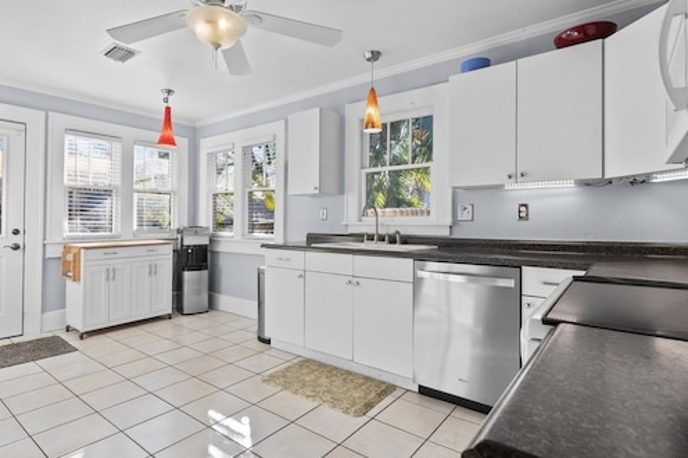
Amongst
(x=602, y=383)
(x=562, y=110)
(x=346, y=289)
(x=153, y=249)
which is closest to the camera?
(x=602, y=383)

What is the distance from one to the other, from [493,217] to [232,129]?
135 inches

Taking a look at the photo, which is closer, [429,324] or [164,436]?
[164,436]

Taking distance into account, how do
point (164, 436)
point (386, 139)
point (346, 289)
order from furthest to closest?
point (386, 139) → point (346, 289) → point (164, 436)

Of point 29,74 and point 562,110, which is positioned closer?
point 562,110

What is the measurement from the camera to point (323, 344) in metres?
3.27

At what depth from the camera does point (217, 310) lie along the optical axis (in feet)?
16.7

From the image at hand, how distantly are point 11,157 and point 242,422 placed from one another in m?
3.60

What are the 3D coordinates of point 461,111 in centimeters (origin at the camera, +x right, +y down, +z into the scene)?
(84, -85, 295)

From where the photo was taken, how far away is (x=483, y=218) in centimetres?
318

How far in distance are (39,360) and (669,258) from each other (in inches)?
179

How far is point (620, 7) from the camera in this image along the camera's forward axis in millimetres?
2616

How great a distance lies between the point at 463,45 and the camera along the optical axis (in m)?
3.19

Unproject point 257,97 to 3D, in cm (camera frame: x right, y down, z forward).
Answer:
(-99, -149, 445)

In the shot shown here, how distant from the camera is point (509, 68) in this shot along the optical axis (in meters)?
2.72

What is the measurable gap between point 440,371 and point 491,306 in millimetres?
572

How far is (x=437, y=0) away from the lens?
255 cm

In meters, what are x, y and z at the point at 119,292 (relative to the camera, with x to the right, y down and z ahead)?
(-2.39, 0.67, 4.12)

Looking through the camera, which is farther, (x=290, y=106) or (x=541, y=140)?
(x=290, y=106)

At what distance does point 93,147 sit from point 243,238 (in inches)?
79.1

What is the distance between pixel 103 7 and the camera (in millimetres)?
2468

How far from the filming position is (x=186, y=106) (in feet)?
15.5

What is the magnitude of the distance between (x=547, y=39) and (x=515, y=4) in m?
0.44
